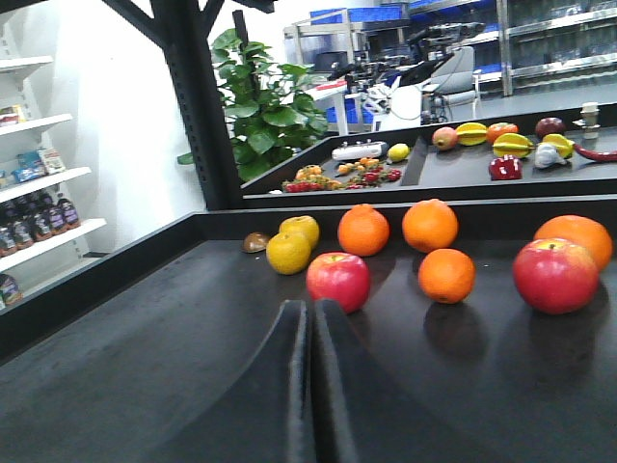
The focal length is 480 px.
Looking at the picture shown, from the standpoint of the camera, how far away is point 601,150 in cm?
123.3

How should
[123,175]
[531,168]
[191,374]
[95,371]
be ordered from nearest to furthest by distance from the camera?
[191,374]
[95,371]
[531,168]
[123,175]

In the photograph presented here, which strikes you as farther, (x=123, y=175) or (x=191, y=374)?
(x=123, y=175)

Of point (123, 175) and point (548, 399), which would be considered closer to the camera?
point (548, 399)

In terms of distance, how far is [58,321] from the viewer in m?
0.861

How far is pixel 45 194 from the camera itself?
261.2 cm

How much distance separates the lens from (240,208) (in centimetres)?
121.6

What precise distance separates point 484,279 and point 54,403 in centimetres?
63.1

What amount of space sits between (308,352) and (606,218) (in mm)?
817

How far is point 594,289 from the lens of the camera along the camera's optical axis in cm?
58.4

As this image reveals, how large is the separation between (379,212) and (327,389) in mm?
869

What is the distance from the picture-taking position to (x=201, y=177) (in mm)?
1171

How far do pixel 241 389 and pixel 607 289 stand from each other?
27.82 inches

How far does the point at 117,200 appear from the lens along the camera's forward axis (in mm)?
2884

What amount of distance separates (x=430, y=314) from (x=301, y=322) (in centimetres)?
60.1

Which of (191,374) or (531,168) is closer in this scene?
(191,374)

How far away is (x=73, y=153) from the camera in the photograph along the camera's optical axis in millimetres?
2905

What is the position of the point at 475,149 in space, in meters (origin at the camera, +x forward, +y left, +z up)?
(1.505, -0.532, 0.215)

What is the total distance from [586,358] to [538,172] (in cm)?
74.3

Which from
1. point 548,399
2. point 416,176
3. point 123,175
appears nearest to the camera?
point 548,399

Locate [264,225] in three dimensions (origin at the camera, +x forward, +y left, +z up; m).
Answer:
(1.078, 0.095, -0.018)

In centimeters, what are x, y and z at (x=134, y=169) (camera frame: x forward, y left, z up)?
(272.4, 97.8, 27.3)

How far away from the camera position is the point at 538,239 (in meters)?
0.640
